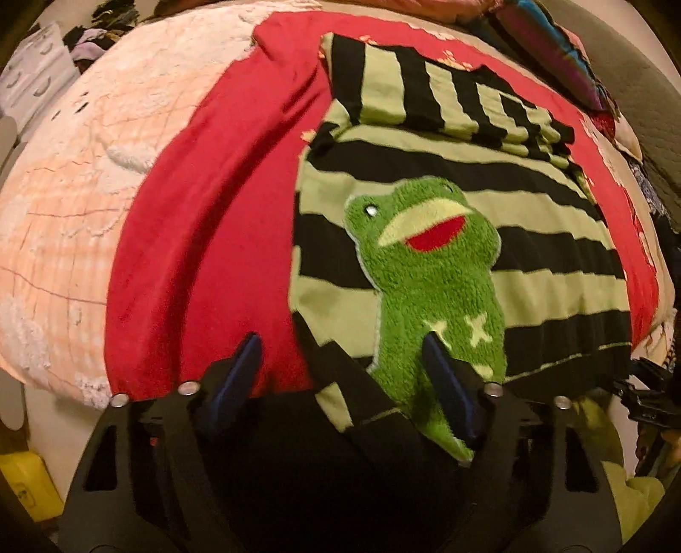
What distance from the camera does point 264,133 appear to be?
17.9cm

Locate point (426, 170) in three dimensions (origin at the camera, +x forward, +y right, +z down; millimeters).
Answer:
(200, 72, -85)

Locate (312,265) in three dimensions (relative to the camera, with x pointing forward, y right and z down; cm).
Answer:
(14.3, -1.5, -0.3)

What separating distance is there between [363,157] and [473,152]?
12.5 cm

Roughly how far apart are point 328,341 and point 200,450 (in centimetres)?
8.1

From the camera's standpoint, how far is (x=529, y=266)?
16.5cm

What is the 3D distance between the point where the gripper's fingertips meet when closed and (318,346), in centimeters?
1.5

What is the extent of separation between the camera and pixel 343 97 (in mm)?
214

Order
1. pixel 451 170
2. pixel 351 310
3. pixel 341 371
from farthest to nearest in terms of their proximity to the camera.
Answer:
pixel 451 170
pixel 351 310
pixel 341 371

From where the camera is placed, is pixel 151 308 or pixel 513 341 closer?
pixel 151 308

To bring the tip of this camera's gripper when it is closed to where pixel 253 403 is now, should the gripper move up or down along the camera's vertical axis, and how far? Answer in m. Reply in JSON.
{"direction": "down", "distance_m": 0.039}

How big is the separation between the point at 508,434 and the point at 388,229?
13.4 cm

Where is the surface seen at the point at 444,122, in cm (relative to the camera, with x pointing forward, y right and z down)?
(21.6, 10.4, -14.8)

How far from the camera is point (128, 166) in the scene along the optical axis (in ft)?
0.58

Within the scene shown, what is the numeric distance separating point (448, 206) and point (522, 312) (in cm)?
9.6

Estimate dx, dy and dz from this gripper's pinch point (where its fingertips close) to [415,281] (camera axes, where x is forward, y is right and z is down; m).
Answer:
(0.018, 0.044, -0.029)

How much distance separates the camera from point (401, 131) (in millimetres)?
216

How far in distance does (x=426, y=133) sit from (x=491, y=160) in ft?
0.24

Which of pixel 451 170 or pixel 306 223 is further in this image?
pixel 451 170

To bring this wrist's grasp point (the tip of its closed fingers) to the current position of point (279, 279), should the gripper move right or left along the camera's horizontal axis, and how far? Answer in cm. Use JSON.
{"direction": "left", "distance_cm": 3.6}

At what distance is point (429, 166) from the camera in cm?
20.2

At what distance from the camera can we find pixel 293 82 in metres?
0.22

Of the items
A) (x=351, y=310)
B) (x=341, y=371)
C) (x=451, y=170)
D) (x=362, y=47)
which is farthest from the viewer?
(x=362, y=47)

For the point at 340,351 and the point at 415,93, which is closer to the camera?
the point at 340,351

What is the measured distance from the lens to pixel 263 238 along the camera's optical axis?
0.526ft

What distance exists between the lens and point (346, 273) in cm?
15.3

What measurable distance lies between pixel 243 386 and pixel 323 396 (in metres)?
0.04
